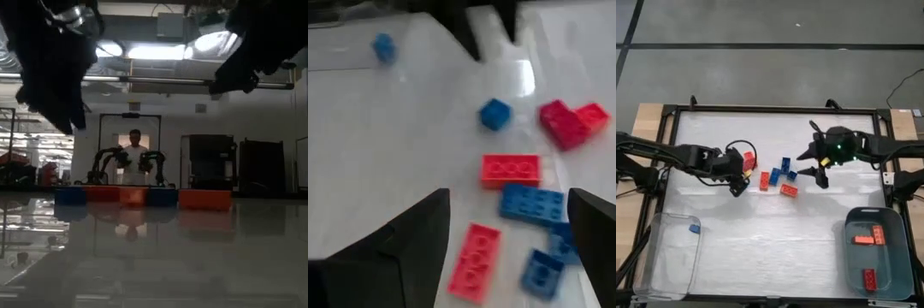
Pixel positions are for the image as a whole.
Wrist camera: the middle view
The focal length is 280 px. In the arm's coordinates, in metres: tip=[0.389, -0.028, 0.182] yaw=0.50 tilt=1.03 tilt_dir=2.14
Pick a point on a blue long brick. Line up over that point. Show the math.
Blue long brick: at (533, 203)
Going straight down, the gripper lands at: (513, 300)
Gap right in the image ≈ 0.025 m
Gap up in the image ≈ 0.081 m
Image right, in the arm's axes = (cos(yaw), sin(yaw)) = (cos(0.50), sin(0.50)) = (0.878, 0.479)
Image up, in the arm's axes = (-sin(yaw), cos(yaw)) = (-0.479, 0.878)
Move = gap right × image right + gap up × image up = 0.025 × (0.878, 0.479) + 0.081 × (-0.479, 0.878) = (-0.017, 0.083) m
Target = tip + move = (0.389, -0.028) + (-0.017, 0.083) = (0.372, 0.055) m
Length of the move = √((-0.017)² + 0.083²) = 0.085 m
Lined up before moving (within 0.02 m)? 0.085 ≥ 0.02, so no
